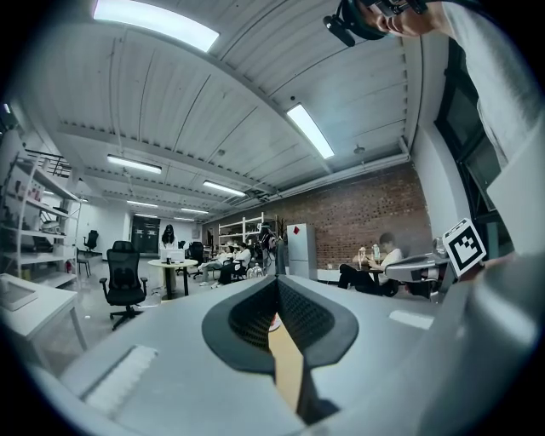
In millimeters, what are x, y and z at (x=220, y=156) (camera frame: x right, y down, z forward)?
(-1092, -1182, 2372)

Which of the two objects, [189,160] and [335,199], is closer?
[189,160]

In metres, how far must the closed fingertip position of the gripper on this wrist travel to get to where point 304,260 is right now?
2.851

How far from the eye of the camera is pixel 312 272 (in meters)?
2.744

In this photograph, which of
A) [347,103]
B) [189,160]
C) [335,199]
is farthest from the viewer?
[335,199]

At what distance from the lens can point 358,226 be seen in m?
2.545

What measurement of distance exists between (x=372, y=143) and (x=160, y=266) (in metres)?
4.474

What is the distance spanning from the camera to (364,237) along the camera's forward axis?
2447mm

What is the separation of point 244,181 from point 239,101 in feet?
6.727

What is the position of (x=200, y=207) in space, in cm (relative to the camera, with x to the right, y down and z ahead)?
(-306.0, -27.9, 486.2)

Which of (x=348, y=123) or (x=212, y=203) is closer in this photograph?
(x=348, y=123)

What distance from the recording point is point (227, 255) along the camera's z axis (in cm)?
338.3

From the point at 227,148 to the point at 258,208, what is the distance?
108.85 inches

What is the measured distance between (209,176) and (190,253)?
260.3cm

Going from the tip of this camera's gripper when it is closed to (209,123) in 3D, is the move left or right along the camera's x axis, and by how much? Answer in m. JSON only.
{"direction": "left", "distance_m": 0.988}

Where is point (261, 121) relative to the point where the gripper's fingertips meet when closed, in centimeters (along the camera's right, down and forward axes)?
(-21.2, -144.5, 155.9)

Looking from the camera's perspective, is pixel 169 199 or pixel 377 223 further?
pixel 169 199

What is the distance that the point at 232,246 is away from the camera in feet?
11.775

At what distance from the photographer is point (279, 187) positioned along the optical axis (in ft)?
13.425

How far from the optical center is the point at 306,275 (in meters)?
2.635

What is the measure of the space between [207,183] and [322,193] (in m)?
2.854

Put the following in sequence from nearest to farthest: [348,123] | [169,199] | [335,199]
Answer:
[348,123], [335,199], [169,199]

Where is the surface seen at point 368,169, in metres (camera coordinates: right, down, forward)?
(1.967, -0.931, 2.264)

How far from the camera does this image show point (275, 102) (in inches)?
53.40

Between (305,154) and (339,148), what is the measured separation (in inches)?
27.77

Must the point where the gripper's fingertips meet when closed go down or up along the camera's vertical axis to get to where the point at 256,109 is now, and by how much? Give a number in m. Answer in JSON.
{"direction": "up", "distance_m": 1.487}

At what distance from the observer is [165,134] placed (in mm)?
1556
